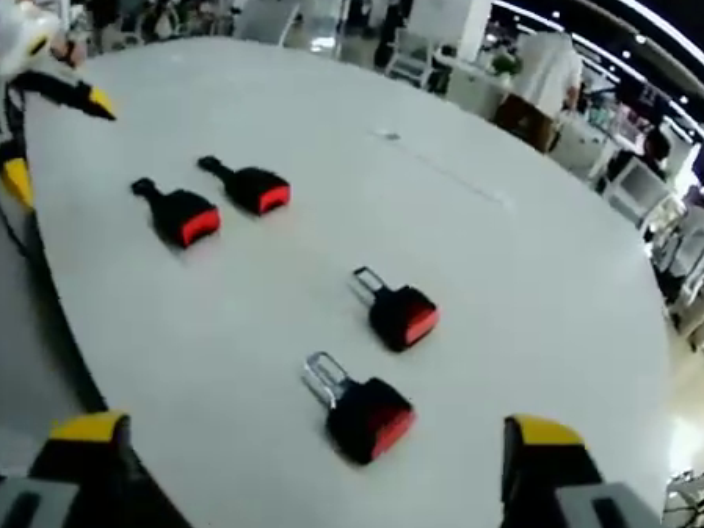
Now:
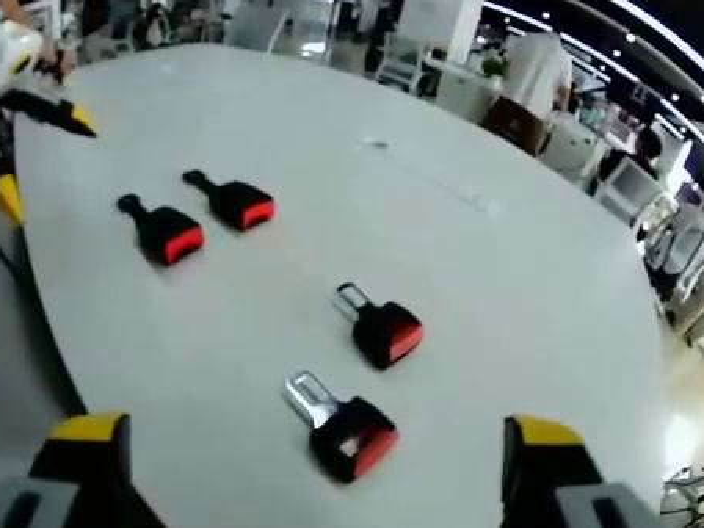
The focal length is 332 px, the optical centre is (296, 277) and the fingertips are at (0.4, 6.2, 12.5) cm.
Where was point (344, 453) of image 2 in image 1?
[361, 434]
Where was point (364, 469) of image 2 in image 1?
[381, 450]
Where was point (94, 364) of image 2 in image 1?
[107, 346]
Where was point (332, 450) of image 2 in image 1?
[349, 432]
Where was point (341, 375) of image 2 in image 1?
[357, 356]
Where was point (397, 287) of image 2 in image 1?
[409, 273]
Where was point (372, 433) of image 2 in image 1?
[389, 414]
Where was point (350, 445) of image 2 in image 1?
[367, 426]
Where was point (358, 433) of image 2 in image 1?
[375, 414]
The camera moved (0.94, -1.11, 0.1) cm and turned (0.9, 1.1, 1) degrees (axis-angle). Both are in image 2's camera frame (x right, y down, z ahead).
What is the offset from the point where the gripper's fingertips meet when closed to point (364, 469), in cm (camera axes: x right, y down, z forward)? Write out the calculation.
Same point in image 1: (381, 450)
Lens distortion: too large to triangulate
Depth by eye ≈ 19.3 cm
Right of the camera ≈ 4.6 cm
Down from the camera ≈ 12.9 cm
Offset = (right, down, depth) - fingertips = (4.6, 12.9, 19.3) - (0.4, 6.2, 12.5) = (4.2, 6.7, 6.8) cm
If I closed now, would that point be between the fingertips? no
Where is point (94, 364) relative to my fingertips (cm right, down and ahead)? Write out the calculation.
Same point in image 1: (107, 346)
Lens distortion: too large to triangulate
Depth by eye ≈ 22.9 cm
Right of the camera ≈ -16.5 cm
Down from the camera ≈ 7.1 cm
Offset = (right, down, depth) - fingertips = (-16.5, 7.1, 22.9) - (0.4, 6.2, 12.5) = (-16.9, 0.9, 10.4) cm
If I closed now, would that point be between the fingertips? no
